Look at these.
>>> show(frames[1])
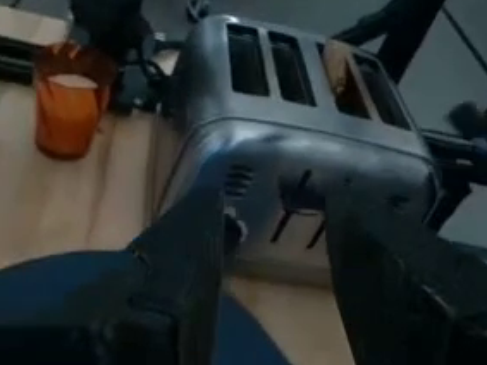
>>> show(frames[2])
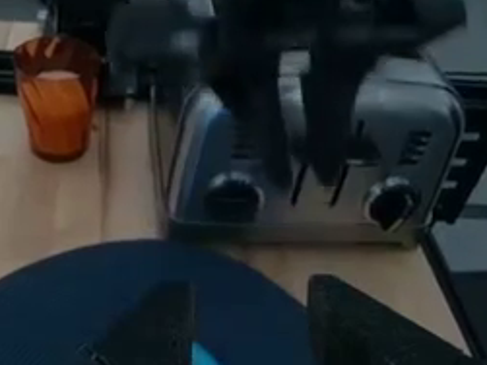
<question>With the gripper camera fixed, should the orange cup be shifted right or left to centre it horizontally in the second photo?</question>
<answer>right</answer>
